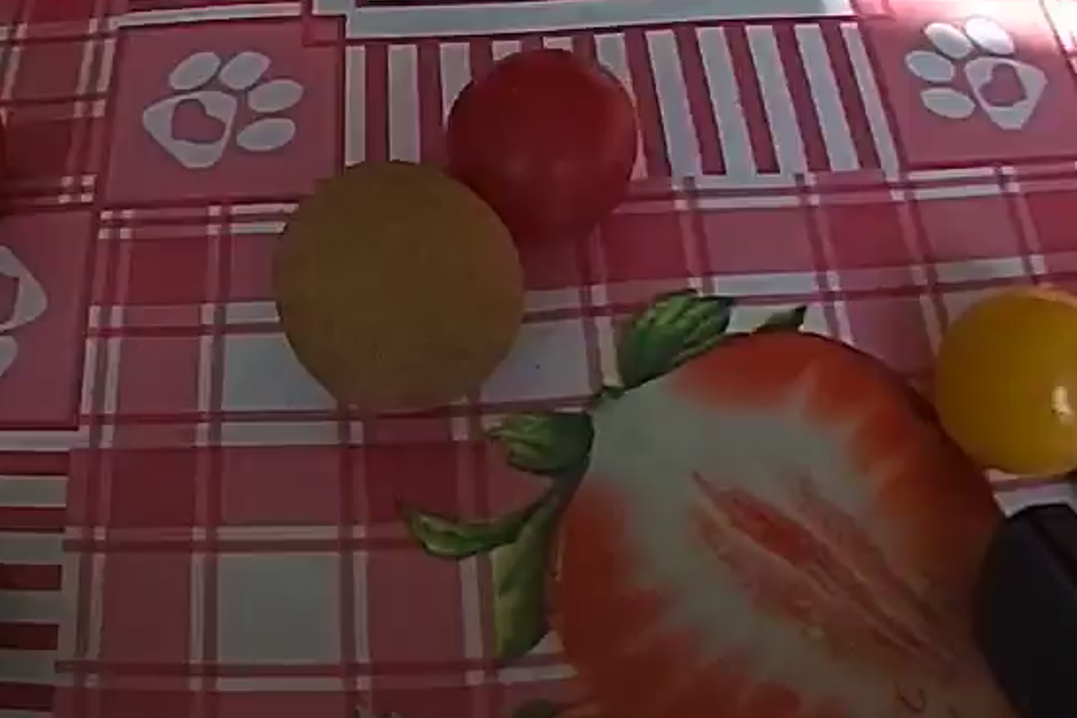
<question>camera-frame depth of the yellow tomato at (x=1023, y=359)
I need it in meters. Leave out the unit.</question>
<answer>0.107</answer>
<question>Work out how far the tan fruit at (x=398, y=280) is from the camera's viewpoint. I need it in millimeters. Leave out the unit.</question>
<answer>112</answer>
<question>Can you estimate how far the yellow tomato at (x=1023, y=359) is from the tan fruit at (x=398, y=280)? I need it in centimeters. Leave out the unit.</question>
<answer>6.2</answer>
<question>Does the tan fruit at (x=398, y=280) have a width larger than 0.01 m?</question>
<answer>yes</answer>
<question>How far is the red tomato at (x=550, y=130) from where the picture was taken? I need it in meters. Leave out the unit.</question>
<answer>0.122</answer>
